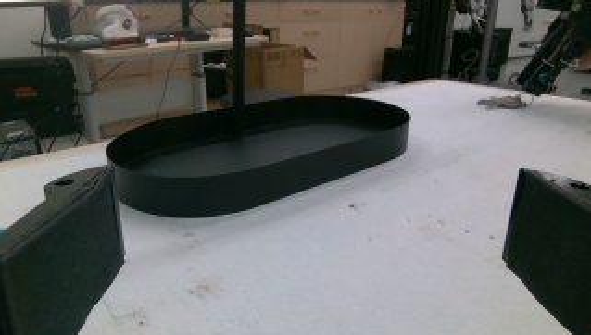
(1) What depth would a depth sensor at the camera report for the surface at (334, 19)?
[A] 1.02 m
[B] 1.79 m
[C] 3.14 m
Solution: [C] 3.14 m
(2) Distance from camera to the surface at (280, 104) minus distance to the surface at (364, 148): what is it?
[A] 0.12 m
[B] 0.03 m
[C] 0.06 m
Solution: [A] 0.12 m
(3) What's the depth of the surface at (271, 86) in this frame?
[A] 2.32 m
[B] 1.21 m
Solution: [A] 2.32 m
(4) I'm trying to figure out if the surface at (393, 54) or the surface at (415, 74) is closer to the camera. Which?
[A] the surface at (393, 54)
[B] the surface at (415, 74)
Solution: [B] the surface at (415, 74)
